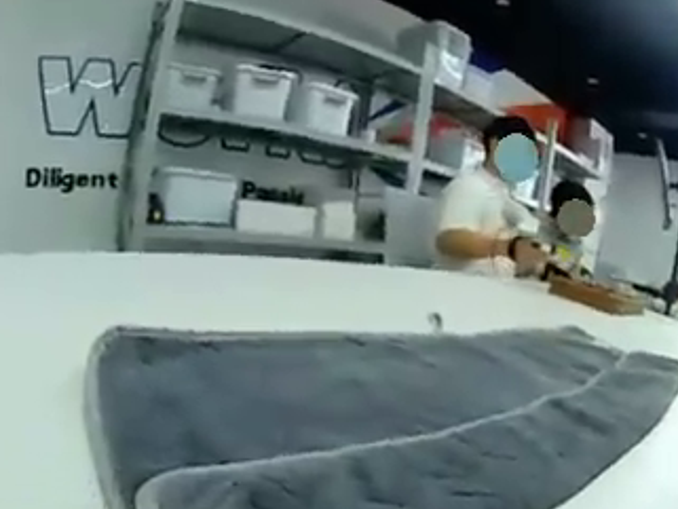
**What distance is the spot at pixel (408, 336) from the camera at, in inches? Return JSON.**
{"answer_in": 17.7}

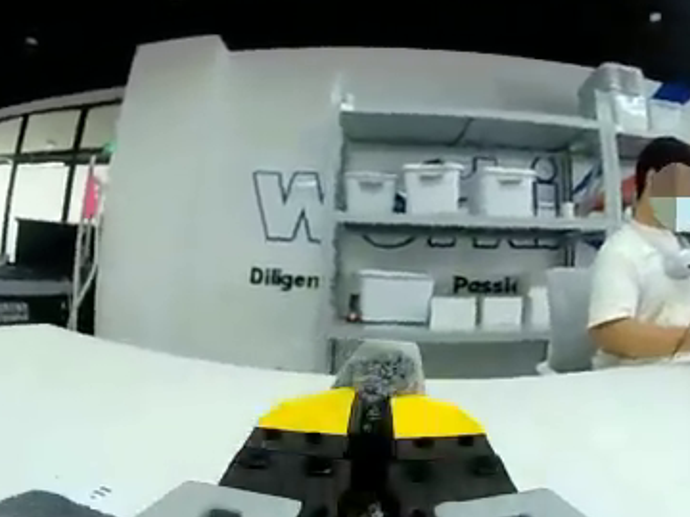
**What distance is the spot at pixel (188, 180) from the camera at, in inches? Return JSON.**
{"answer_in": 101.8}

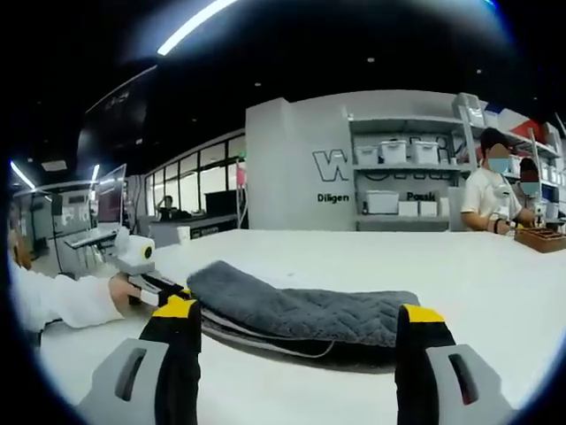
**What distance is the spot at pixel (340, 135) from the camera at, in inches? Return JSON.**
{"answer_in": 97.6}

